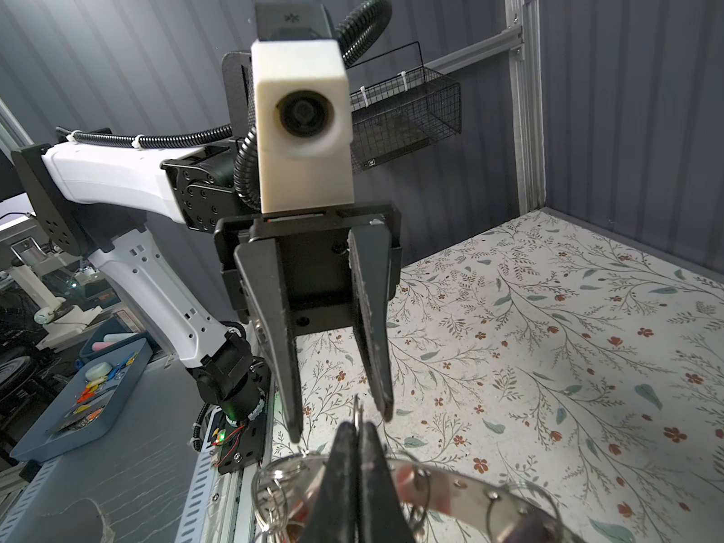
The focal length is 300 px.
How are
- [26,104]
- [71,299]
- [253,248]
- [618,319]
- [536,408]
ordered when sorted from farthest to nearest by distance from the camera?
[71,299] → [26,104] → [618,319] → [536,408] → [253,248]

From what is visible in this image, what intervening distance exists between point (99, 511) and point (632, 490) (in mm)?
710

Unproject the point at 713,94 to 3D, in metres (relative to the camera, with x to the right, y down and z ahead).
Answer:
(0.479, -0.226, 0.416)

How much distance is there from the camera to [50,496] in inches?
21.12

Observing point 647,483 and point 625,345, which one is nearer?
point 647,483

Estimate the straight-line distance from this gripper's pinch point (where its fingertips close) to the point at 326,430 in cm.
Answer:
41.8

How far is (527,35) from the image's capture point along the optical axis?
649 mm

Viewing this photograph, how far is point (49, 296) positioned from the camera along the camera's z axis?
3.443 ft

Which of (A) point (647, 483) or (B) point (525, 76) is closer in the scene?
(A) point (647, 483)

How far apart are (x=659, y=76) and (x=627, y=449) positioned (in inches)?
19.97

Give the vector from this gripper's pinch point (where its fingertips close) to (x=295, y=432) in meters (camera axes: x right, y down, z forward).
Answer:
(-0.021, 0.004, 0.011)

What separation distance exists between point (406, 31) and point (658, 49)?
418mm

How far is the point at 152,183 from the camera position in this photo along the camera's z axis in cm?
27.4

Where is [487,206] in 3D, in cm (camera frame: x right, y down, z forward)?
(34.1, -16.7, 83.2)

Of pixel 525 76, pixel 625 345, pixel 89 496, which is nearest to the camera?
pixel 625 345

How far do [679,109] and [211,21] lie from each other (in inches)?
31.12

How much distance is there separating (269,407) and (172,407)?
0.787ft

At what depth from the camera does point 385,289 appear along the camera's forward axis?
137 millimetres

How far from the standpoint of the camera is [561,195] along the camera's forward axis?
0.749m

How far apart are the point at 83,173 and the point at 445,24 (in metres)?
0.685

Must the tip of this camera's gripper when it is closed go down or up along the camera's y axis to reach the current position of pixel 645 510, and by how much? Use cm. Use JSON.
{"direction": "down", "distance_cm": 16.1}

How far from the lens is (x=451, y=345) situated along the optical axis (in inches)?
20.53

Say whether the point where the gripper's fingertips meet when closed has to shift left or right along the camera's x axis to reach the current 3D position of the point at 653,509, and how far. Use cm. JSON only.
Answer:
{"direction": "right", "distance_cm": 27.3}

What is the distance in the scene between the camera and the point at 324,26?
111mm

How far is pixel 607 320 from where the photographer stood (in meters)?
0.462

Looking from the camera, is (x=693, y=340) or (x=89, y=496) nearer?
(x=693, y=340)

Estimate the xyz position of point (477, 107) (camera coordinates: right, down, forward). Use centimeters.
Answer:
(27.3, -36.5, 71.7)
